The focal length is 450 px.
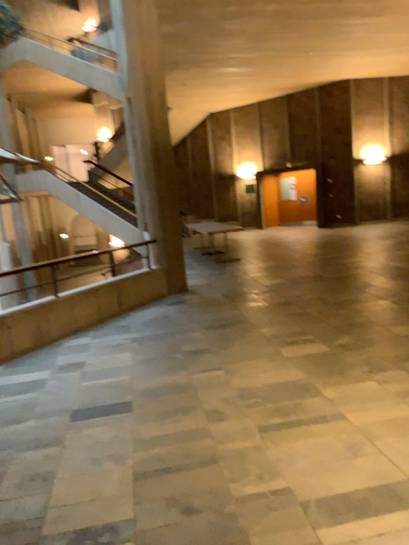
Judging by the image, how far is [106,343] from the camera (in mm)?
4988

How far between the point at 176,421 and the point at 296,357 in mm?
1385

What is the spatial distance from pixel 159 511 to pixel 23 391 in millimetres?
2078

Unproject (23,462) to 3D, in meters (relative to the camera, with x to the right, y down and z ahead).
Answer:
(-1.12, 1.18, 2.79)

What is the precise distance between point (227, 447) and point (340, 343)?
6.38 feet

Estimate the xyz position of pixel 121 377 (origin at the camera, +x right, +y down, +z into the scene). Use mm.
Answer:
(-743, 938, 3990)

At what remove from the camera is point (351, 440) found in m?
2.69

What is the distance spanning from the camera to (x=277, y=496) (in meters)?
2.27

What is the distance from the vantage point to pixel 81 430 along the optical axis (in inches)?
122

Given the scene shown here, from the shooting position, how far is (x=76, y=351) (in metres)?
4.82

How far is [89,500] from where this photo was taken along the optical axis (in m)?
2.38

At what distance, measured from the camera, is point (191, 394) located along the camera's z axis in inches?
138

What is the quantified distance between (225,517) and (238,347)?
2306 mm

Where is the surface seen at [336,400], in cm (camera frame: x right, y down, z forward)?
(93, 92, 319)

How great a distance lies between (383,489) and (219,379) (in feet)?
5.53

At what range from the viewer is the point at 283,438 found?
9.09 feet

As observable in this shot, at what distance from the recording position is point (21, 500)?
2.43 metres
